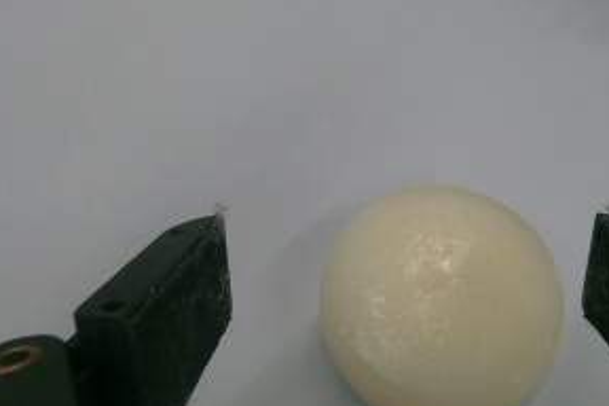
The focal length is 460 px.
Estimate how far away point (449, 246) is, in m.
0.123
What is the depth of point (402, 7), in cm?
22.9
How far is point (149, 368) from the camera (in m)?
0.067
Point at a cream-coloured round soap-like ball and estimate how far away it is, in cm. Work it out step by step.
Location: (438, 303)
Endpoints: (323, 289), (560, 328)
Span in pixels = √((560 − 323)² + (328 − 289)²) = 240 px
Real span ≈ 6.2 cm
Distance = focal length × real span ÷ span in pixels = 460 × 6.2 ÷ 240 = 11.9 cm
